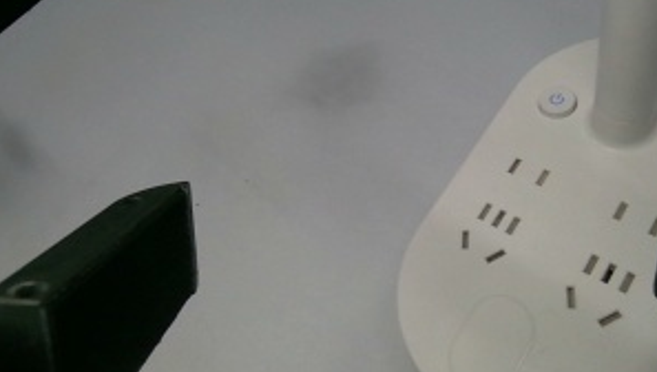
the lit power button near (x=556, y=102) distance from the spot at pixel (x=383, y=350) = 5.1 inches
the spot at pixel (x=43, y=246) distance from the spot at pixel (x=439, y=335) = 11.0 inches
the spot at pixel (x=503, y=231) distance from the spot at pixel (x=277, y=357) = 4.7 inches
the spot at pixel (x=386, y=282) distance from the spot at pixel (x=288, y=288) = 2.0 inches
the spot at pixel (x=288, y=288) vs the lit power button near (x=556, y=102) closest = The lit power button near (x=556, y=102)
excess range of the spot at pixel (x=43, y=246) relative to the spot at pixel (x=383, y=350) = 5.0 inches
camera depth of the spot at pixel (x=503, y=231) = 7.1 inches
